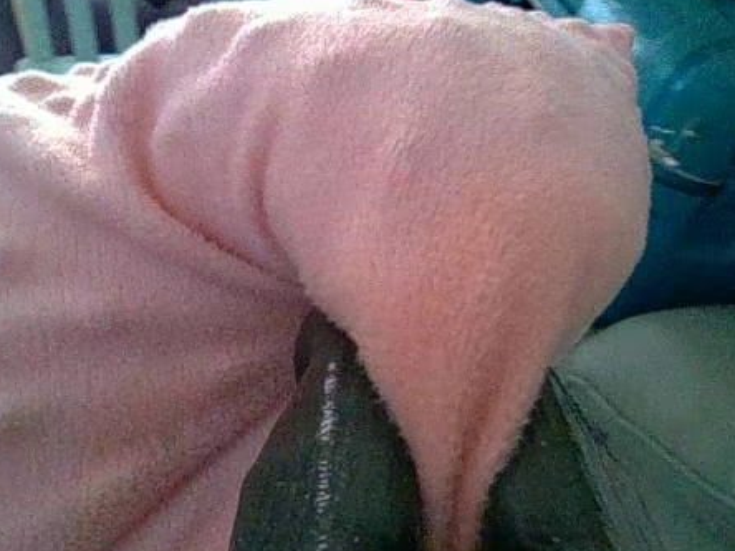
dist the surface at (664, 419) to the surface at (32, 131):
50.1 cm.
the surface at (222, 80) range from camera:
9.4 cm.
depth of the surface at (664, 419):
51.0 cm.
